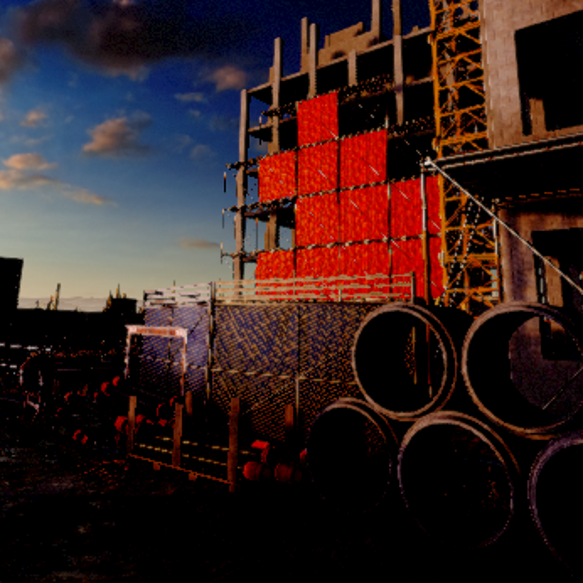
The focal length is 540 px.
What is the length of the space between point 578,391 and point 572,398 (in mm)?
157

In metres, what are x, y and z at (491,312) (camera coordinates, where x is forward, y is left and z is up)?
(5.57, -1.98, -0.17)

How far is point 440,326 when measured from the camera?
5.85 metres

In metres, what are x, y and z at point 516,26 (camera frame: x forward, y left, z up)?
(9.98, -4.41, 5.20)

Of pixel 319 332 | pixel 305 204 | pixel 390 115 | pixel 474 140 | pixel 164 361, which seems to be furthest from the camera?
pixel 390 115

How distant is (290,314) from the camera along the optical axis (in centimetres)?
891

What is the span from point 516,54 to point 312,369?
23.6 ft

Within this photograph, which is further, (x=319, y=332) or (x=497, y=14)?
(x=497, y=14)

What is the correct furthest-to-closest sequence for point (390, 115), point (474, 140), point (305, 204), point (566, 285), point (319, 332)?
point (390, 115) > point (305, 204) > point (474, 140) > point (566, 285) > point (319, 332)

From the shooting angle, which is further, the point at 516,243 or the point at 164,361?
the point at 164,361

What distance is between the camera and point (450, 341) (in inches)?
228

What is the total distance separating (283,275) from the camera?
4175cm

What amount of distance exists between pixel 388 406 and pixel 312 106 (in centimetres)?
3818

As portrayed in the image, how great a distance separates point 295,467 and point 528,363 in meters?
4.96

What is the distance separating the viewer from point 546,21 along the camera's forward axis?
380 inches

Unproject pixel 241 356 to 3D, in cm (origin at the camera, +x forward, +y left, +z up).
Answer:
(952, 87, -104)

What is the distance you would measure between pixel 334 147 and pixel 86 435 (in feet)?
110

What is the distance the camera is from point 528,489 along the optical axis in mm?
5169

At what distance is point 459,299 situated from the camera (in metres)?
33.3

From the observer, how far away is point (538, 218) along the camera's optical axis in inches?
382

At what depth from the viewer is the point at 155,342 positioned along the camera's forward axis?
1256 centimetres

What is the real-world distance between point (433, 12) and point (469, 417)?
22774 mm

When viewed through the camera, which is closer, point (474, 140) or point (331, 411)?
point (331, 411)
